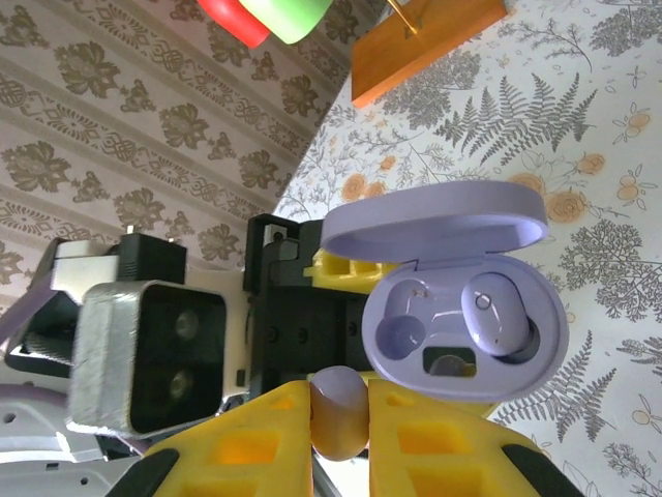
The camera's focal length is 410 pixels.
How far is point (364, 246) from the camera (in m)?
0.12
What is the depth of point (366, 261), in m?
0.13
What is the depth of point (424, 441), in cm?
7.2
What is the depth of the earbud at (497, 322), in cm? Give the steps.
Physical span ≈ 2.2 cm
Edges: (480, 274), (509, 354)
Span in the image = √((509 − 480)² + (354 − 274)²) = 85 px
Distance from the camera = focal length × physical span / span in the image = 410 × 2.2 / 85 = 10.6 cm
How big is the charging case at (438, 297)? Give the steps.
Physical span ≈ 5.3 cm
Edges: (363, 313), (543, 277)
Span in the image = √((543 − 363)² + (313 − 277)²) = 184 px
